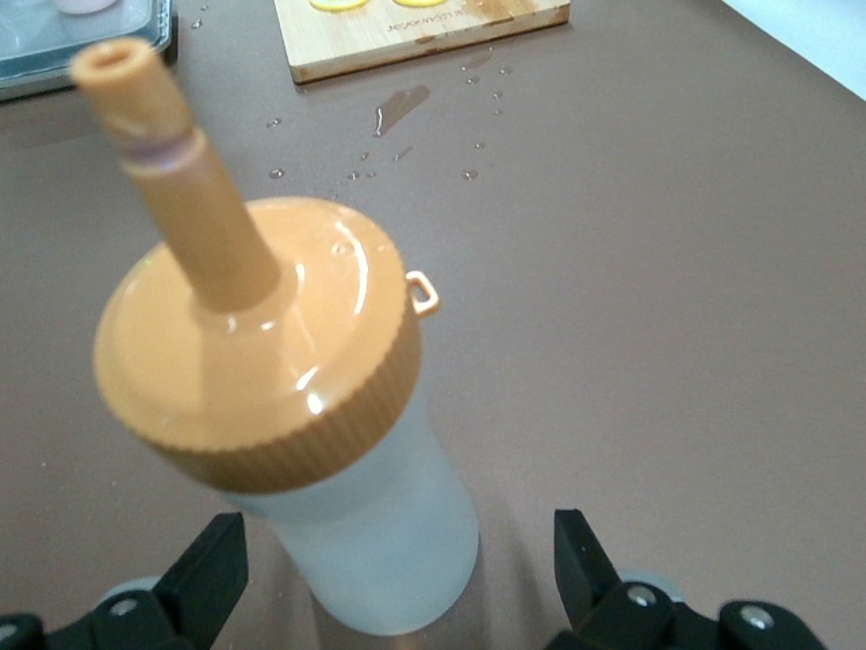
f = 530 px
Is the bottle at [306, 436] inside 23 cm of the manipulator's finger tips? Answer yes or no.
yes
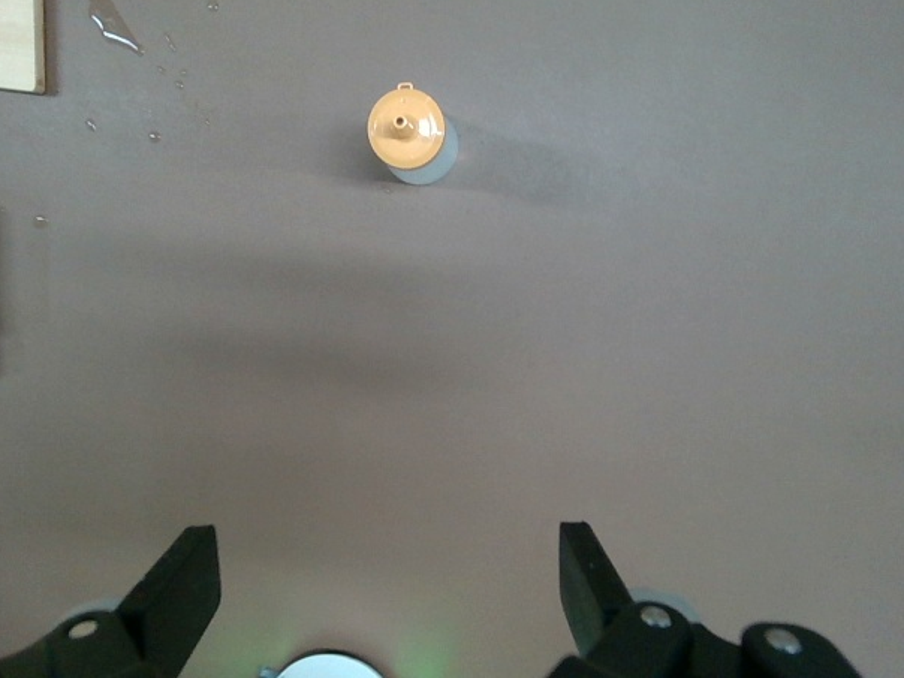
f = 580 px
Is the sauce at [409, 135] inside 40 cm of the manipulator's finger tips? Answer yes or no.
yes
